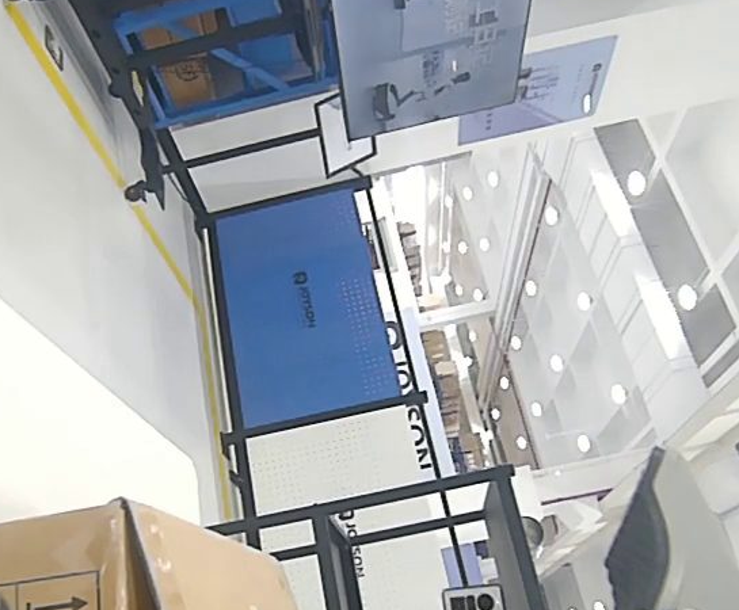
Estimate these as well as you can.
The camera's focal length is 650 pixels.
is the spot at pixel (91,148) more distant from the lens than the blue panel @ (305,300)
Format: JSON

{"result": false}

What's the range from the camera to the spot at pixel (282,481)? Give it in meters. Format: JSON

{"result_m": 3.300}

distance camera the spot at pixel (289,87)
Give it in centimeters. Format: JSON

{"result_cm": 312.9}

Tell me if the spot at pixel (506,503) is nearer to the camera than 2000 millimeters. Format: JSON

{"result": true}

